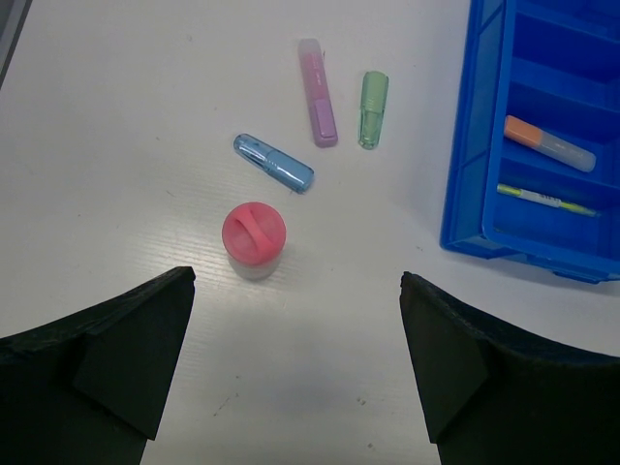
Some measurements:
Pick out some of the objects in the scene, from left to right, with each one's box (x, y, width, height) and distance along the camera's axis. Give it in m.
- pink capped bottle: [222, 202, 64, 78], 0.238 m
- blue highlighter: [233, 134, 81, 60], 0.369 m
- pink highlighter: [298, 39, 40, 109], 0.391 m
- green highlighter: [358, 71, 30, 79], 0.402 m
- blue plastic tray: [441, 0, 179, 283], 0.445 m
- yellow pen: [497, 184, 102, 33], 0.405 m
- orange highlighter: [505, 115, 91, 57], 0.408 m

